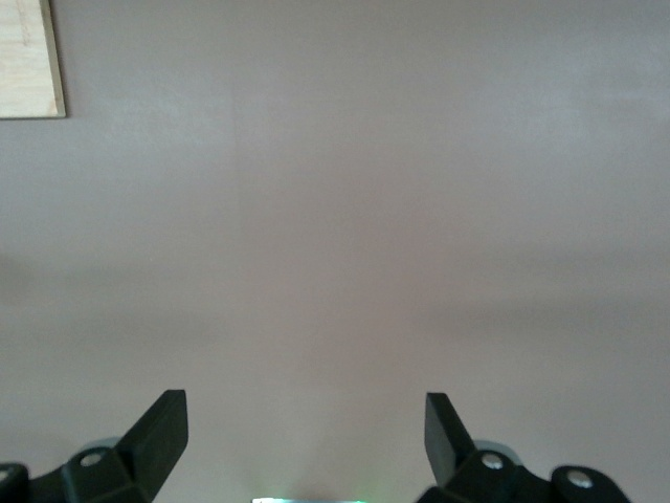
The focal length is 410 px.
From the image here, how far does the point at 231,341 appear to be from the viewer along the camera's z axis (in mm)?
615

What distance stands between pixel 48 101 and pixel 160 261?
26.2 centimetres

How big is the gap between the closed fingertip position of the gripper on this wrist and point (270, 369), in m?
0.481

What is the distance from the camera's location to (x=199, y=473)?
26.25 inches

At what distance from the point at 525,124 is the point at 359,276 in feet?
0.982

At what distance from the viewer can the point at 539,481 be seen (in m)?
0.104

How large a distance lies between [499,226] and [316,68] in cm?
32.5

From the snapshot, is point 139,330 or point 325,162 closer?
point 325,162

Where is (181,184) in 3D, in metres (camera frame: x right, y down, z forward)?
(-0.220, -0.096, 0.569)

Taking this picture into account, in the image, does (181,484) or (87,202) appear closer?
(87,202)

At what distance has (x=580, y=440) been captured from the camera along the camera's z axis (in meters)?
0.617

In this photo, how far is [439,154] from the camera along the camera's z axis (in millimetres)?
542

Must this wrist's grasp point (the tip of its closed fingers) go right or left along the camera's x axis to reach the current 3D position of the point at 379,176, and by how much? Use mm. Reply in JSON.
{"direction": "right", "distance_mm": 68}

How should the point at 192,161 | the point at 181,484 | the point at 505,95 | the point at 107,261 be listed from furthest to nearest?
1. the point at 181,484
2. the point at 107,261
3. the point at 192,161
4. the point at 505,95

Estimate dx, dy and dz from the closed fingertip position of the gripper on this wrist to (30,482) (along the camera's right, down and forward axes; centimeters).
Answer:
(-6.8, -0.1, -6.1)

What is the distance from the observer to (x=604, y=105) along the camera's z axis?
1.698 feet

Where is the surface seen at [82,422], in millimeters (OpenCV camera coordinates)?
(-420, 279, 659)

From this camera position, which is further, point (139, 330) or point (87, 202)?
point (139, 330)

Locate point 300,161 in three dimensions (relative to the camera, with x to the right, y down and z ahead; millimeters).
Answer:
(-50, -125, 554)

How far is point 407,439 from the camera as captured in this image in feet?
2.076

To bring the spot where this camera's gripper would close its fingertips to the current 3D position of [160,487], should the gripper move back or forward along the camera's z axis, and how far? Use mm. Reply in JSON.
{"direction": "back", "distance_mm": 40}

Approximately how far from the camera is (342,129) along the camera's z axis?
54.2 cm

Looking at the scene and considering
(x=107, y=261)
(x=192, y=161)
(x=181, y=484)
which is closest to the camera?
(x=192, y=161)

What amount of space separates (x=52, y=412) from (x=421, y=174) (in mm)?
696

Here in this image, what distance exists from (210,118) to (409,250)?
12.91 inches

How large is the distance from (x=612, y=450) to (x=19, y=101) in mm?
1002

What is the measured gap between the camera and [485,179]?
545mm
